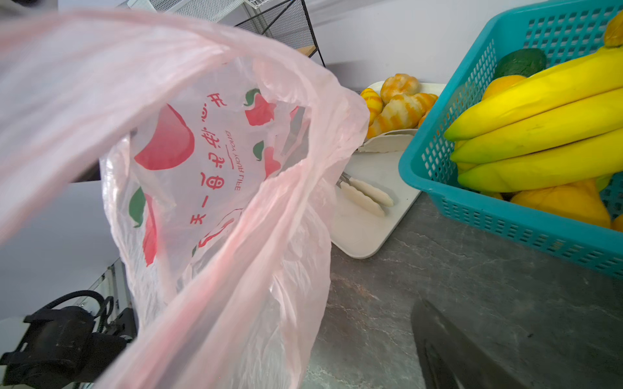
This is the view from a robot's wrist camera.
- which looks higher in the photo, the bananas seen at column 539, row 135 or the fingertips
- In the photo, the bananas seen at column 539, row 135 appears higher than the fingertips.
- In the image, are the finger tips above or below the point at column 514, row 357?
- In the image, the finger tips are above the point at column 514, row 357.
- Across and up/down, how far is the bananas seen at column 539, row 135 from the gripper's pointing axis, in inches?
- Shift 8.4in right and 1.4in up.
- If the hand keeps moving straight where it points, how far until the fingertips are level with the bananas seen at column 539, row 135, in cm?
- Approximately 13.9cm.
